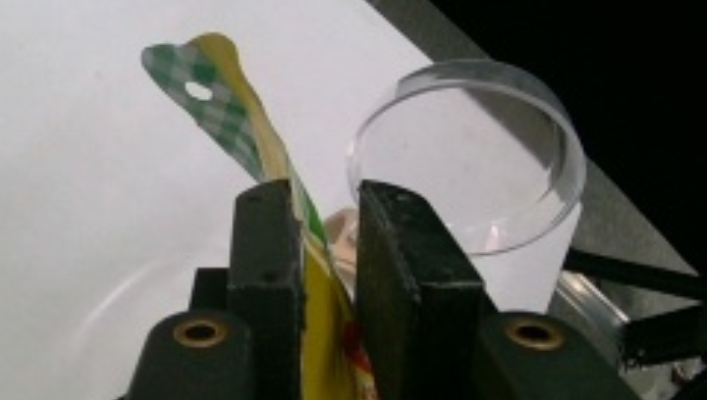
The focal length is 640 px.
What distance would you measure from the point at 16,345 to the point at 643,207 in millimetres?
1442

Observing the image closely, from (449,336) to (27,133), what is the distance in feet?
0.908

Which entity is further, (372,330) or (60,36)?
(60,36)

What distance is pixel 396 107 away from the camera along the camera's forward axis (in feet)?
0.709

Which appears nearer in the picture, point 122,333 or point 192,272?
point 122,333

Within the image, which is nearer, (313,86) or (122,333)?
(122,333)

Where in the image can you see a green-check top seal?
[204,92]

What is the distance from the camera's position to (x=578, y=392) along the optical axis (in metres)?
0.068

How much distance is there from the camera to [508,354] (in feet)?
0.241

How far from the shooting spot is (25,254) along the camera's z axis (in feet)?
0.891

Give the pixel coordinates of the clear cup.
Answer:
[469,154]

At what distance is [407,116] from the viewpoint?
226mm

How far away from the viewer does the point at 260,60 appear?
395mm

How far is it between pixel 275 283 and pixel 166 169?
26.6 cm

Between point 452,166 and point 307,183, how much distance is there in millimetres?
148

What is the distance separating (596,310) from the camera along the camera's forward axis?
155.1 cm

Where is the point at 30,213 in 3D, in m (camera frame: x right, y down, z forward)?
(-0.151, 0.006, 0.281)

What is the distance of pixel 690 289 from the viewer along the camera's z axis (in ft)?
4.592

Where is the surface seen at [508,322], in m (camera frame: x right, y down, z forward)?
(0.018, 0.015, 0.080)
